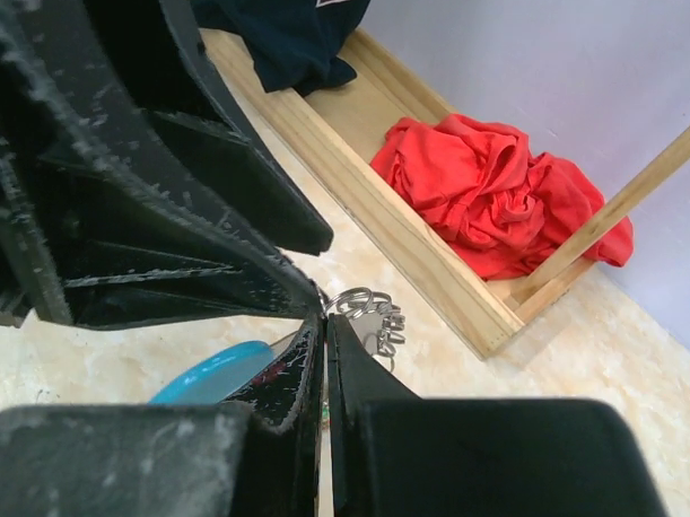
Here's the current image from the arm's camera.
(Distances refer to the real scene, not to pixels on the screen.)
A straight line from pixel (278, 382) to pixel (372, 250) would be thirty-six centimetres long.
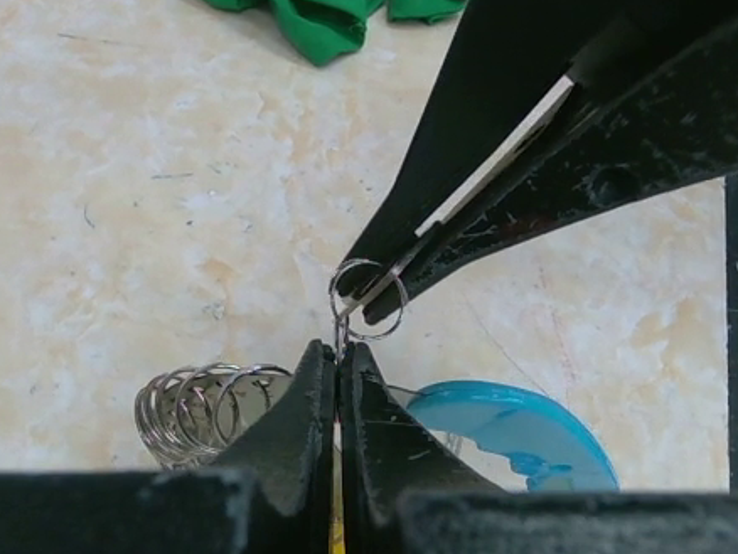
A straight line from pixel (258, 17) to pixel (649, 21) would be forty-five centimetres long.
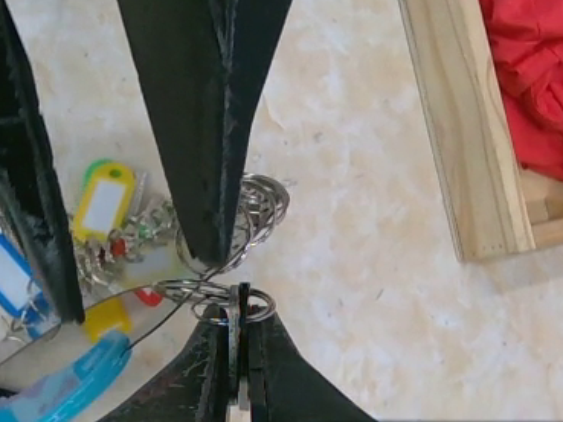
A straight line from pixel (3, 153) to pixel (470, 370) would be thirty-seven centimetres long.
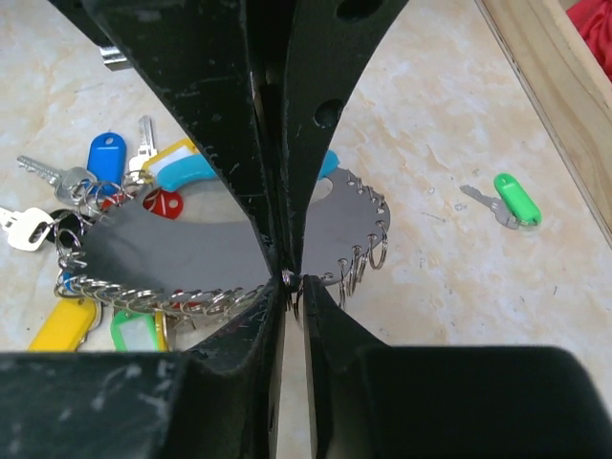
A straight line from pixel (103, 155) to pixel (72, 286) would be ten centimetres long.
